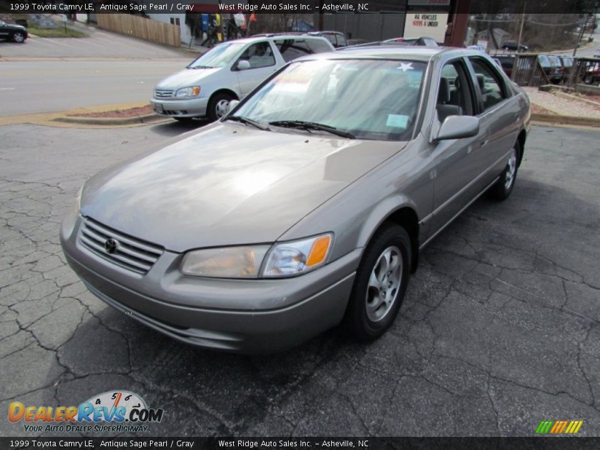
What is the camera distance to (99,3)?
42.8 m

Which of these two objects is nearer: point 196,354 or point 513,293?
point 196,354

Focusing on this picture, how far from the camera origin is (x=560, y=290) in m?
3.01

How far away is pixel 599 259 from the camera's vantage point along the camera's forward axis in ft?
11.4

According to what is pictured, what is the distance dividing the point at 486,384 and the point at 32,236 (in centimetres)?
379

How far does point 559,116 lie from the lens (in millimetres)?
9508

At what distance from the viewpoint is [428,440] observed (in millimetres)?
1880

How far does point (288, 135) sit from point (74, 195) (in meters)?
3.02

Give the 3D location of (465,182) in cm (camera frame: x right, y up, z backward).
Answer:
(135, 35, -335)

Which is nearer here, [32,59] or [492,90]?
[492,90]

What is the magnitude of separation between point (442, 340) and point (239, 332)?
134cm

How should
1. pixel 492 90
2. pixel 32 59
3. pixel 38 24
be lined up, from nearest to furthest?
pixel 492 90
pixel 32 59
pixel 38 24

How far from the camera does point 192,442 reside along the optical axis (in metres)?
1.87

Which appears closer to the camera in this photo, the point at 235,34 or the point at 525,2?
the point at 235,34

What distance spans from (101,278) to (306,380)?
119 centimetres

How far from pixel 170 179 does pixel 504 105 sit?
3408mm

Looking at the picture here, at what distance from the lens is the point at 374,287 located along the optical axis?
2.36m

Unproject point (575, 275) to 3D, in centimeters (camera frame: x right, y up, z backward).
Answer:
(215, -40, -321)

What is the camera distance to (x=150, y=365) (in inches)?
89.4

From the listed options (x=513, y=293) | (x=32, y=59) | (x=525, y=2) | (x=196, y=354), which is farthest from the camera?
(x=525, y=2)

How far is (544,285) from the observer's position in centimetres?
308

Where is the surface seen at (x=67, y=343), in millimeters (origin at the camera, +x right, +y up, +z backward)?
(-1380, -704, -2441)

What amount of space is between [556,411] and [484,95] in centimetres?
284
